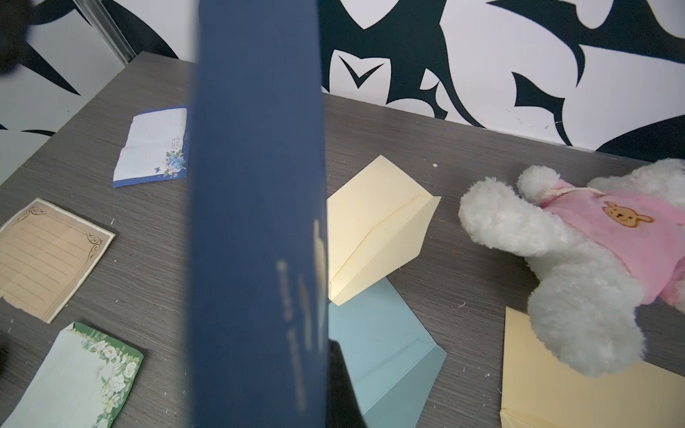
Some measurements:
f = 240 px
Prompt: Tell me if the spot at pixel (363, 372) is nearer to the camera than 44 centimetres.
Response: yes

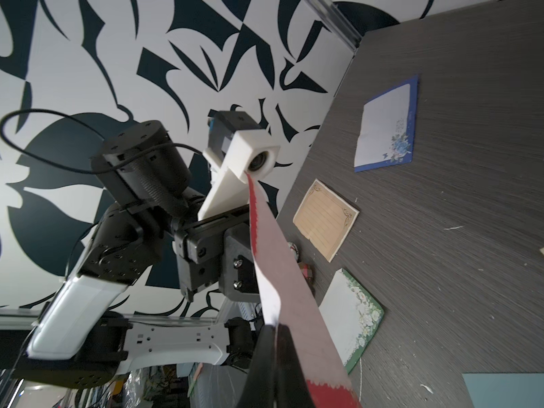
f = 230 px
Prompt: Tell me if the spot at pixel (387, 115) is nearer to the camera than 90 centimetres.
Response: yes

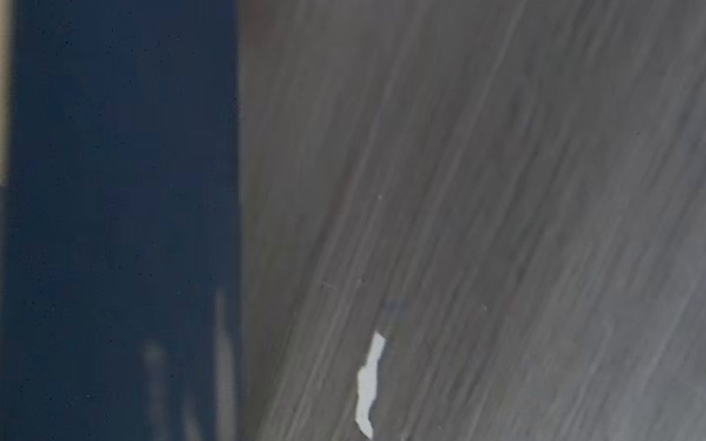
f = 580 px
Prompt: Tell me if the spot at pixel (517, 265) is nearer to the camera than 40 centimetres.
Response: yes

